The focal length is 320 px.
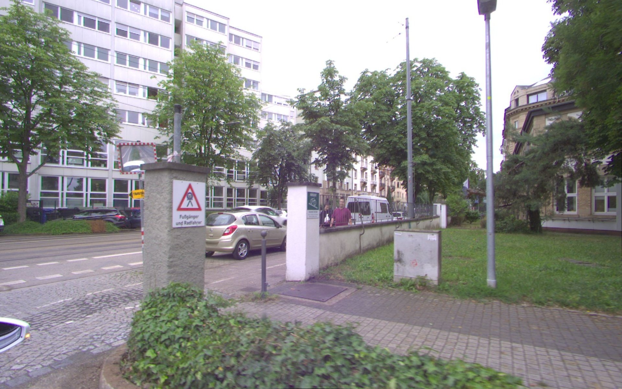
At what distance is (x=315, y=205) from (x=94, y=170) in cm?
3206

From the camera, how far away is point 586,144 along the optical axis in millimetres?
13643

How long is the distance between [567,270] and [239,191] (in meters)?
45.8

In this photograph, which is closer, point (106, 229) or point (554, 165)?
point (554, 165)

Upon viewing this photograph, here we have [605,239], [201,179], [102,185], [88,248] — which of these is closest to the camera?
[201,179]

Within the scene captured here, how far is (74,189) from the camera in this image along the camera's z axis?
3376 centimetres

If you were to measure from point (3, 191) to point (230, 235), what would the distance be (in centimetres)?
2777

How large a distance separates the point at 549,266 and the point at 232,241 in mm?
8073

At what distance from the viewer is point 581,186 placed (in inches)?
644

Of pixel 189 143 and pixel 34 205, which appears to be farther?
pixel 189 143

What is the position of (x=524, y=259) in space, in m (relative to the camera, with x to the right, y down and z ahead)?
(5.68, 1.50, 8.48)

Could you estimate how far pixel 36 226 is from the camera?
1865 centimetres

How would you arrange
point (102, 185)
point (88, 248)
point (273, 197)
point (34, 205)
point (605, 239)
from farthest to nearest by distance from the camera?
point (273, 197), point (102, 185), point (34, 205), point (605, 239), point (88, 248)

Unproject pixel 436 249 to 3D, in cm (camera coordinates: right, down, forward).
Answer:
(218, 83, 554)

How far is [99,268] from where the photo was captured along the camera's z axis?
27.9ft

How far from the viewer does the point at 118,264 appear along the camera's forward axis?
29.5 feet

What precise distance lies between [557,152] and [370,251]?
36.5 ft

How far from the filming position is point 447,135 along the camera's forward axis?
87.9ft

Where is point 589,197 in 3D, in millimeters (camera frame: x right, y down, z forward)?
(16664, -162, 19073)

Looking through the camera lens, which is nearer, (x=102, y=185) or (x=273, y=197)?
(x=102, y=185)

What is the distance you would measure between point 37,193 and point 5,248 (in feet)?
65.7

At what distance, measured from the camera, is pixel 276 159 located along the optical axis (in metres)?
37.3

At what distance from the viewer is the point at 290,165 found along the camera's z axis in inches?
1587
